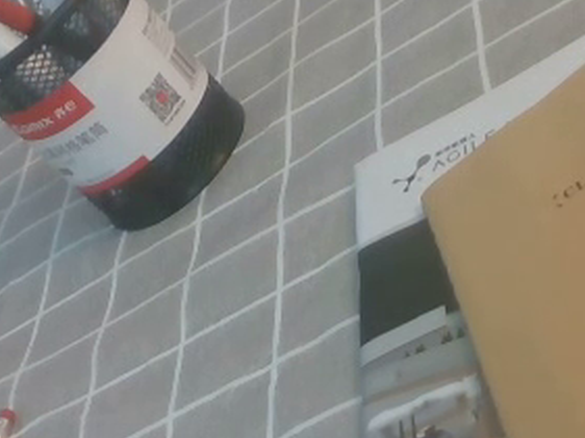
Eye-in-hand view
Query: Tell me how far it is between pixel (359,280) and pixel (175,341). In cm, please.
Result: 9.2 centimeters
Query: distance pixel (142,411) and pixel (103,318)
In cm, please.
Result: 7.9 centimeters
Query: the depth at pixel (267,17), in cm?
Result: 64.2 centimeters
Query: Is pixel (175,341) more distant from the camera than 80 centimeters? (Y/N)
Result: N
Query: For this image, determine the depth of pixel (103,318). In cm, please.
Result: 54.3 centimeters
